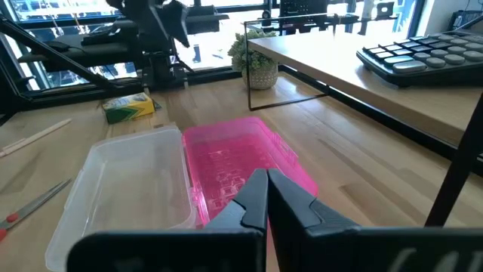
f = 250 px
On which side, left or right, of the fingers is the red-handled scissors?
Answer:
That's left.
Vertical misalignment, gripper frame, to the red-handled scissors: how much and which way? No need to be exact.
Answer:
14 cm down.
If we only count the gripper's forward direction, how far is the red-handled scissors from the fingertips? No need to be exact.
Answer:
14 cm.
